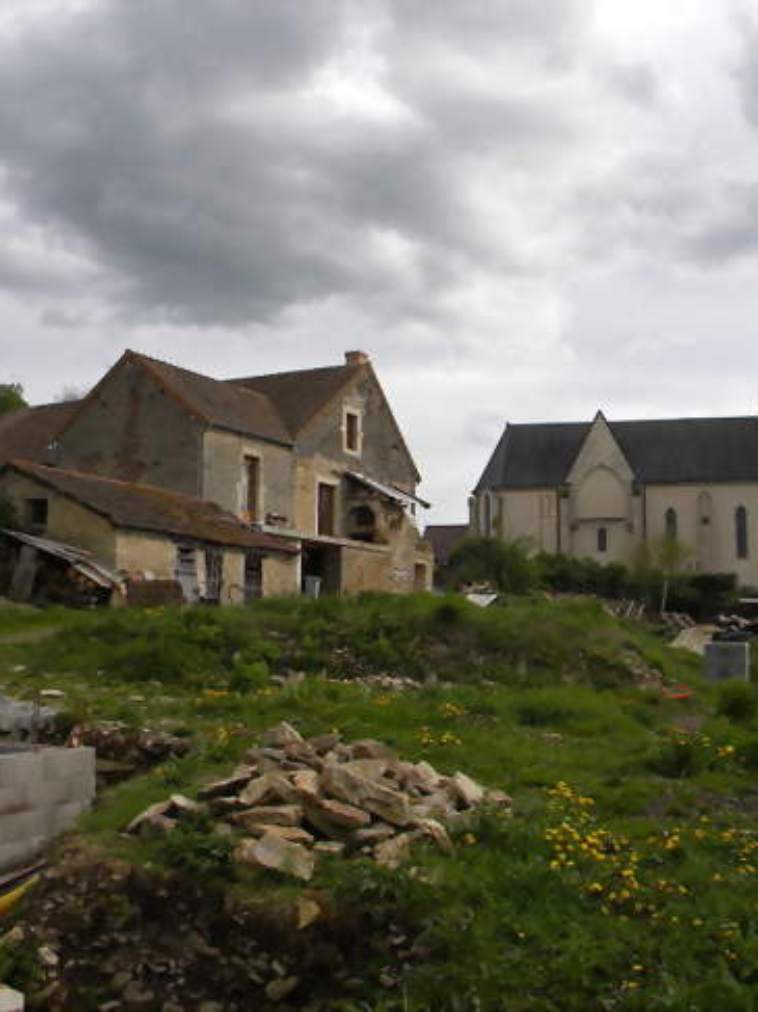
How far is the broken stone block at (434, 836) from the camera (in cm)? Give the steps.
Edges: (416, 821), (452, 844)
Actual span ≈ 31.5 cm
Span in pixels = √((452 - 416)² + (844 - 821)²) = 43 px
Focal length ≈ 1070 px
Depth = focal length × actual span / span in pixels = 1070 × 31.5 / 43 = 783.8 cm
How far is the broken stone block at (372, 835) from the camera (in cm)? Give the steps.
Edges: (349, 845), (394, 828)
Actual span ≈ 35.2 cm
Span in pixels = √((394 - 349)² + (845 - 828)²) = 48 px
Depth = focal length × actual span / span in pixels = 1070 × 35.2 / 48 = 784.7 cm
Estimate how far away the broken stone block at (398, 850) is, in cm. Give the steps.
Edges: (374, 860), (418, 835)
Actual span ≈ 35.4 cm
Span in pixels = √((418 - 374)² + (860 - 835)²) = 51 px
Depth = focal length × actual span / span in pixels = 1070 × 35.4 / 51 = 742.7 cm
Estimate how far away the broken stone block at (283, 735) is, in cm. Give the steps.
Edges: (263, 737), (303, 737)
Actual span ≈ 36.4 cm
Span in pixels = 303 - 263 = 40 px
Depth = focal length × actual span / span in pixels = 1070 × 36.4 / 40 = 973.7 cm
